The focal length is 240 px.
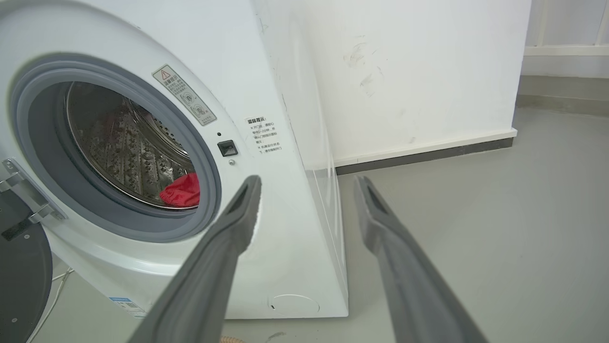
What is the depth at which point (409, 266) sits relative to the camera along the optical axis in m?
0.068

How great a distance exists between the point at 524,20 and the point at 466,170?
1.588ft

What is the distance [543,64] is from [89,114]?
1.782 m

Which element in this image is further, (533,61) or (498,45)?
(533,61)

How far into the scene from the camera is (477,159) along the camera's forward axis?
859mm

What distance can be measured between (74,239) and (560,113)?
169.2 cm

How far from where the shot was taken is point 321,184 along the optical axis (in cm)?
44.2

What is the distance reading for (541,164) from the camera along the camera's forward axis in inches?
29.72

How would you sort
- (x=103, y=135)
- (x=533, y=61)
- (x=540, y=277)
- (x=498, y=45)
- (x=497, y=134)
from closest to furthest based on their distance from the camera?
1. (x=540, y=277)
2. (x=103, y=135)
3. (x=498, y=45)
4. (x=497, y=134)
5. (x=533, y=61)

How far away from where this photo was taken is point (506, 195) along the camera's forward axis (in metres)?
0.698

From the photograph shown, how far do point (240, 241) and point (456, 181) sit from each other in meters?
0.908

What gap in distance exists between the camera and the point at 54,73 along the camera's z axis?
0.278 meters

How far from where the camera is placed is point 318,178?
1.333ft

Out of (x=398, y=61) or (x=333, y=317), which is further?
(x=398, y=61)

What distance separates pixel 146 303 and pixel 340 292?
494 millimetres

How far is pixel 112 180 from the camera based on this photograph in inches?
20.22

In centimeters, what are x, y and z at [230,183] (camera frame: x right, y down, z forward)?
(-11.1, 2.2, 35.8)

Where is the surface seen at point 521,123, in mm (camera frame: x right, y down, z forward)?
(931, -191, 960)

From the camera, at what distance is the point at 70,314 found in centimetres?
75.6

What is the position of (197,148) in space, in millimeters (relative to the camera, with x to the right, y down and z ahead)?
(-146, -27, 324)

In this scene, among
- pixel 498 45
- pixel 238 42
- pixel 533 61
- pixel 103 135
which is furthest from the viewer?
pixel 533 61

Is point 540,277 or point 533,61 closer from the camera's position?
point 540,277

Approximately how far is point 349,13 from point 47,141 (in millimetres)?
780
